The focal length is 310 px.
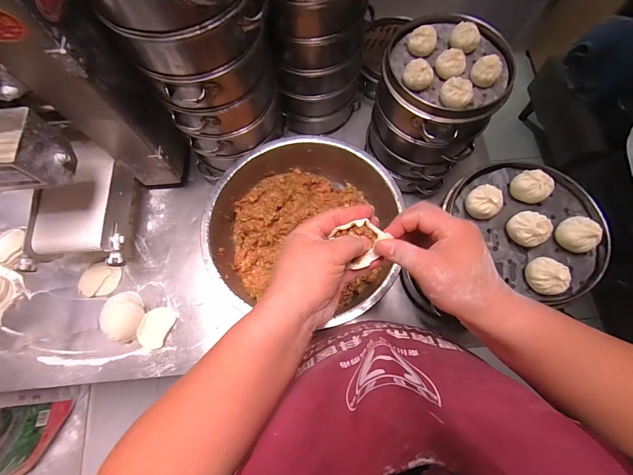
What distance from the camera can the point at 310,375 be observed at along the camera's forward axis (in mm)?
320

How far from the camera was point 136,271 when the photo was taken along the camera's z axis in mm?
644

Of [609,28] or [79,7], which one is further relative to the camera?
[609,28]

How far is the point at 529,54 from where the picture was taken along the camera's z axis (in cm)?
188.9

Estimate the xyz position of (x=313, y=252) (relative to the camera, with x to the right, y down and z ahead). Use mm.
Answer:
(-2, 13, 274)

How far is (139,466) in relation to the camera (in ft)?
0.80

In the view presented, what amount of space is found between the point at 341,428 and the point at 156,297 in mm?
531

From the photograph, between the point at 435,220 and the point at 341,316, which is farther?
the point at 341,316

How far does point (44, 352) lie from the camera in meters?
0.60

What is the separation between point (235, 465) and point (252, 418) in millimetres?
39

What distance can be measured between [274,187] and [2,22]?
403 mm

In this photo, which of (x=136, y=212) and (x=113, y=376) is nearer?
(x=113, y=376)

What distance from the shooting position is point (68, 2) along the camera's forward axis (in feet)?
1.26

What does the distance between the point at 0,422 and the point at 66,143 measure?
1.14 metres

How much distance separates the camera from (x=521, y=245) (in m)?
0.39

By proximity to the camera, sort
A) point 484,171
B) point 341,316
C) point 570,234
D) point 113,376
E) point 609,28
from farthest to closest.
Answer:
point 609,28
point 113,376
point 341,316
point 484,171
point 570,234

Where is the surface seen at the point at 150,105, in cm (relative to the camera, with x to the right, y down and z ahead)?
(-29.4, -23.3, 55.5)

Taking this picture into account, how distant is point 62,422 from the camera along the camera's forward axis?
48.85 inches

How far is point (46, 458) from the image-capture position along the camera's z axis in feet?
4.08

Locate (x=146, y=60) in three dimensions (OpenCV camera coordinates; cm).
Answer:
(-22.2, -23.1, 41.0)

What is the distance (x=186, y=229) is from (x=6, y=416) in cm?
105.4

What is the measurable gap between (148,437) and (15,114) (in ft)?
1.59

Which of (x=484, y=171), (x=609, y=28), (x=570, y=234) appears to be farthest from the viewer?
(x=609, y=28)
